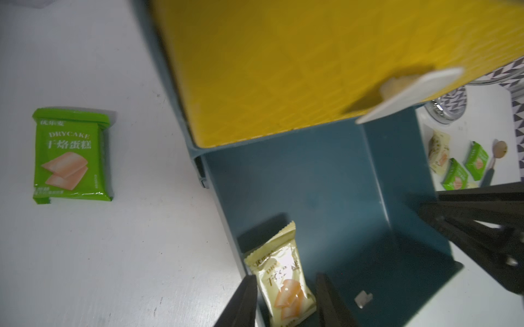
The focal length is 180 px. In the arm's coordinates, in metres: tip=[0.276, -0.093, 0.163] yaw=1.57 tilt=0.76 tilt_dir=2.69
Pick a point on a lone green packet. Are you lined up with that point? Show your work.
Lone green packet: at (71, 154)
Spot straight below the gripper: (228, 236)
Gap right in the image: about -0.152 m
Gap up in the image: about 0.079 m
Image right, in the arm's axes = (cos(yaw), sin(yaw)) = (cos(1.57), sin(1.57)) = (0.001, 1.000)
Image up, in the arm's axes = (-sin(yaw), cos(yaw)) = (-1.000, 0.001)
Move = gap right * image right + gap up * image up = -0.152 * (0.001, 1.000) + 0.079 * (-1.000, 0.001) = (-0.079, -0.152) m
Goal = tip + move = (0.276, -0.093) + (-0.079, -0.152) = (0.197, -0.245) m
Distance to move = sqrt((-0.079)^2 + (-0.152)^2) = 0.171 m
Lined up (within 0.02 m)? 0.171 >= 0.02, so no
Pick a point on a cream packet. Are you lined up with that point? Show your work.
Cream packet: at (283, 271)
Spot straight below the gripper: (228, 236)
Gap right in the image: about 0.034 m
Gap up in the image: about -0.018 m
Image right, in the arm's axes = (cos(yaw), sin(yaw)) = (cos(1.57), sin(1.57)) = (0.001, 1.000)
Image up, in the arm's axes = (-sin(yaw), cos(yaw)) = (-1.000, 0.001)
Move = gap right * image right + gap up * image up = 0.034 * (0.001, 1.000) + (-0.018) * (-1.000, 0.001) = (0.018, 0.034) m
Goal = tip + move = (0.276, -0.093) + (0.018, 0.034) = (0.294, -0.059) m
Distance to move = sqrt(0.018^2 + 0.034^2) = 0.038 m
Lined up (within 0.02 m)? 0.038 >= 0.02, so no
